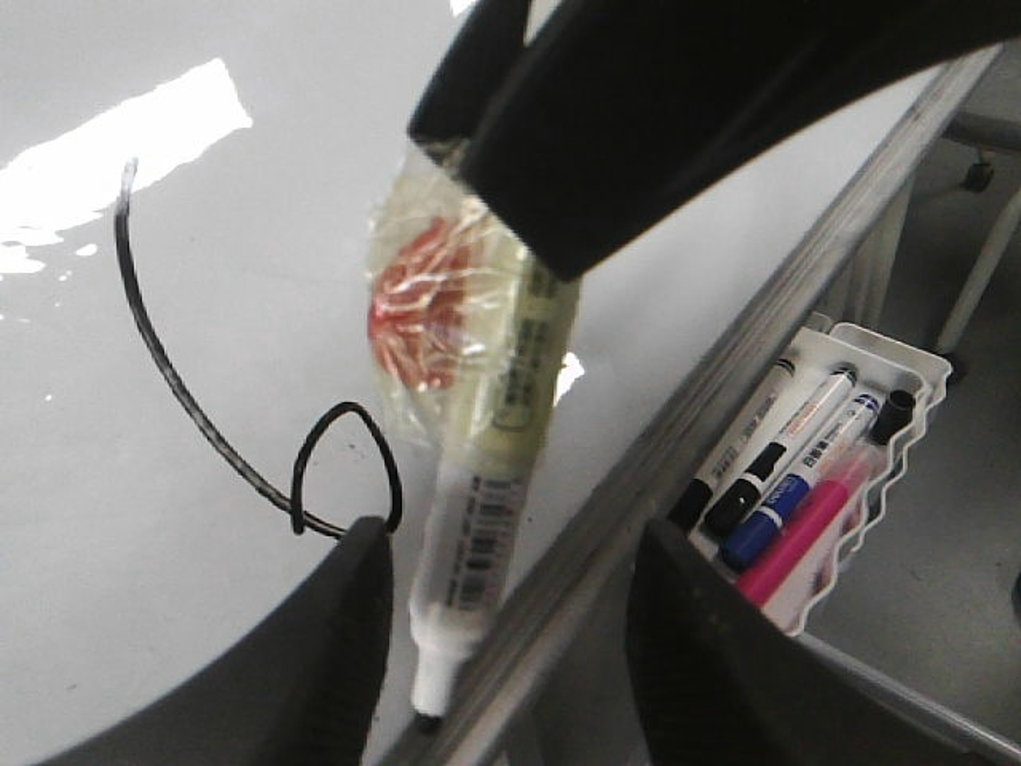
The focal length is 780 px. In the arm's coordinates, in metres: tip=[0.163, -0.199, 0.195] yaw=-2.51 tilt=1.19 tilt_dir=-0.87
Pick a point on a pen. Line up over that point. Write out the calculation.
Pen: pixel (806, 422)
Going straight down, the gripper lands at: (511, 587)
Error right in the picture ≈ 0.144 m
Error up in the picture ≈ 0.253 m
Picture right, in the arm's axes = (cos(yaw), sin(yaw)) = (cos(-2.51), sin(-2.51)) = (-0.807, -0.590)
Picture up, in the arm's axes = (-sin(yaw), cos(yaw)) = (0.590, -0.807)
Move = error right × picture right + error up × picture up = 0.144 × (-0.807, -0.590) + 0.253 × (0.590, -0.807) = (0.033, -0.289) m
Goal = tip + move = (0.163, -0.199) + (0.033, -0.289) = (0.196, -0.488) m
Distance to move = √(0.033² + (-0.289)²) = 0.291 m
Lined up to begin with (within 0.02 m)? 0.291 ≥ 0.02, so no
